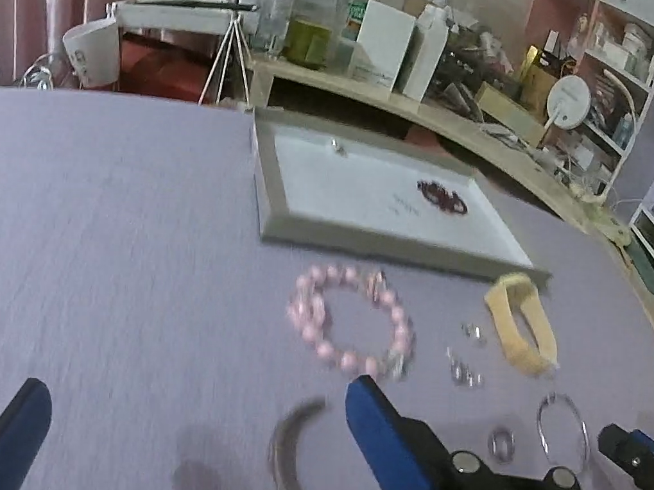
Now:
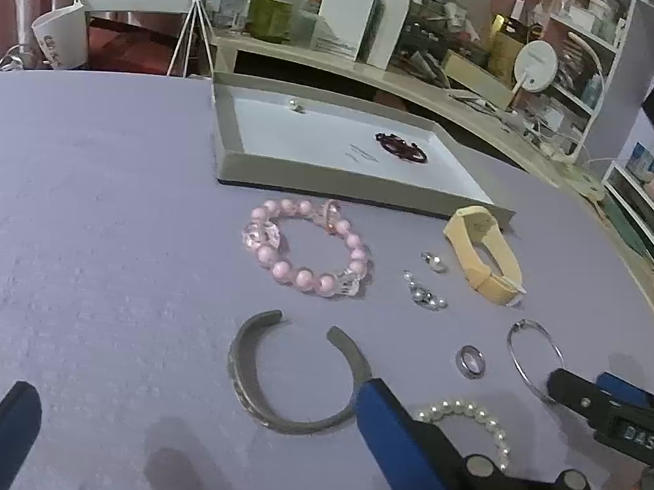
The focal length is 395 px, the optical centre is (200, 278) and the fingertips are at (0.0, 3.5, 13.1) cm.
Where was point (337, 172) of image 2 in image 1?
[383, 234]
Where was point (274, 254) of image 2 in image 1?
[318, 332]
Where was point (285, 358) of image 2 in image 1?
[326, 450]
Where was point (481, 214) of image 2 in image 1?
[524, 283]
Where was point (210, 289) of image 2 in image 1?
[251, 372]
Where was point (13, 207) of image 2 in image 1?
[39, 258]
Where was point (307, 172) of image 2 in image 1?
[353, 233]
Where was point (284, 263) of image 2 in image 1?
[329, 343]
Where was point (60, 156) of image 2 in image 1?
[90, 200]
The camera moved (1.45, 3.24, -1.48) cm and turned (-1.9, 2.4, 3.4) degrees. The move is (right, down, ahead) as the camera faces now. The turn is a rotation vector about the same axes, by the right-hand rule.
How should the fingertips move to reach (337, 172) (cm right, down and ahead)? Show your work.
Match in image 1: (383, 234)
Lens distortion: too large to triangulate
Depth ≈ 27.1 cm
Right of the camera ≈ 10.1 cm
Down from the camera ≈ -7.8 cm
Offset = (right, down, depth) - fingertips = (10.1, -7.8, 27.1) - (0.0, 3.5, 13.1) = (10.1, -11.3, 14.0) cm
Is that point where the fingertips would close? no
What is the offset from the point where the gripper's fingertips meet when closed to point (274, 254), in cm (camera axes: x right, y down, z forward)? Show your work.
Match in image 1: (318, 332)
Lens distortion: small
Corrected for the turn = (318, 332) rotated by (1.9, -2.4, -3.4) degrees = (302, 312)
Disparity in y = 312 - 254 = 58 px
Pixels from centre = 312 - 278 = 34 px
Depth = (focal length * move down - pixels from centre * move ahead) / disparity = (395 * 3.24 - 34 * (-1.48)) / 58 = (1279.8 - (-50.32)) / 58 = 1330.12 / 58 = 22.9 cm
Right of the camera = (x - centre x) * depth / focal length = (274 - 200) * 22.9 / 395 = 4.3 cm
Down from the camera = (y - centre y) * depth / focal length = (254 - 278) * 22.9 / 395 = -1.4 cm
Offset = (right, down, depth) - fingertips = (4.3, -1.4, 22.9) - (0.0, 3.5, 13.1) = (4.3, -4.9, 9.8) cm
Is that point where the fingertips would close? no
